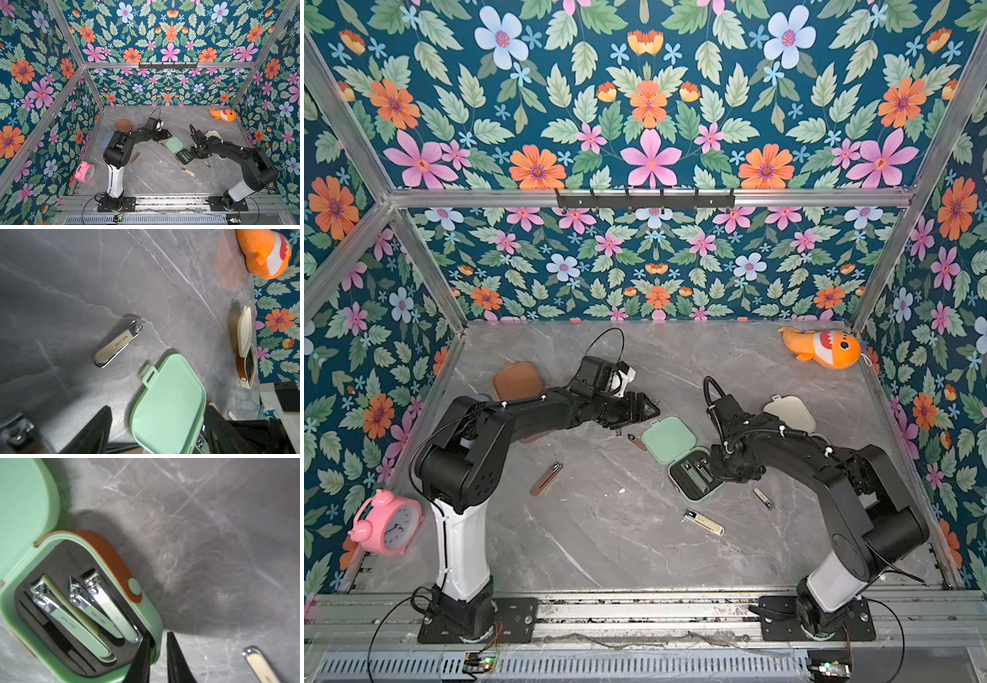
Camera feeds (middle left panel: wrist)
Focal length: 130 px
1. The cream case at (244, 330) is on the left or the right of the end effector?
Pretty sure it's right.
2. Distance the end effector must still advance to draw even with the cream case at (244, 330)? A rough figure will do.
Around 10 in to go.
